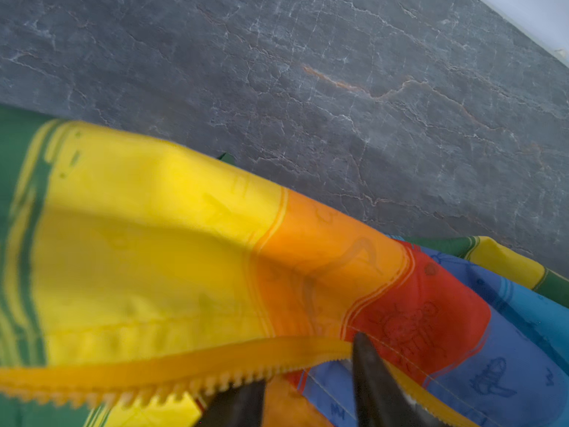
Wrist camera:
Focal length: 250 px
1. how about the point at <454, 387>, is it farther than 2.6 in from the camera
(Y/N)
Y.
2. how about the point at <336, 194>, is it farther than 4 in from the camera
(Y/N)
Y.
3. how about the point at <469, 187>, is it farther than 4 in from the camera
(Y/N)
Y.
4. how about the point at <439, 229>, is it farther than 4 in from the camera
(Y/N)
Y.
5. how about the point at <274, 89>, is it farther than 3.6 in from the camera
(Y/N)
Y.
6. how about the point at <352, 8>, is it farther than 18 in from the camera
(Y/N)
N.
